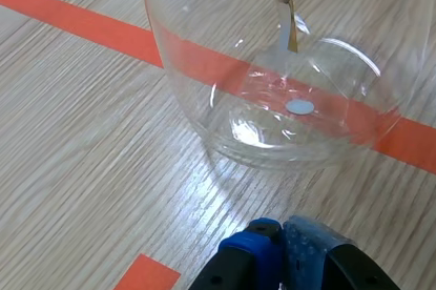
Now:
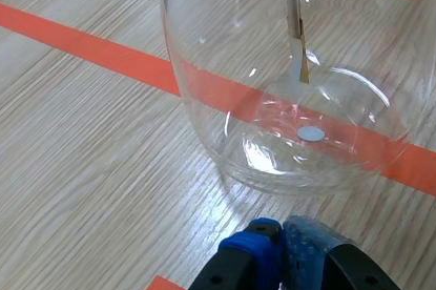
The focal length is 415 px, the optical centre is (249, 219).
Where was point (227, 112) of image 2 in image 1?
[212, 85]
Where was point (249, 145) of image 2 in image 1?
[236, 119]
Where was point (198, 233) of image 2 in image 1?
[182, 210]
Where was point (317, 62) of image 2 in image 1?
[307, 31]
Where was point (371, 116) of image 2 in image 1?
[362, 88]
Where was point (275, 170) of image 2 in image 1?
[263, 144]
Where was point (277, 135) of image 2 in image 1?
[265, 108]
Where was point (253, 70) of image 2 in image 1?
[240, 41]
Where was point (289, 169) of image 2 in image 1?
[277, 143]
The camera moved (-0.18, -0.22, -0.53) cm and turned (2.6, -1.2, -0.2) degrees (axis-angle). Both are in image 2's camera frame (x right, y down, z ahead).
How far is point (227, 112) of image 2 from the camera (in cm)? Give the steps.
Match in image 1: (212, 85)
Lens distortion: small
With the camera's turn undone = (212, 85) rotated by (-2.6, 1.2, 0.2) degrees = (222, 106)
Parallax in y = 106 − 112 = -6 px, too small to triangulate
Depth ≈ 20.3 cm
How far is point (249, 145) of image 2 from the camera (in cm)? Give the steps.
Match in image 1: (236, 119)
Lens distortion: small
With the camera's turn undone = (236, 119) rotated by (-2.6, 1.2, 0.2) degrees = (245, 139)
Parallax in y = 139 − 145 = -6 px, too small to triangulate
Depth ≈ 18.9 cm
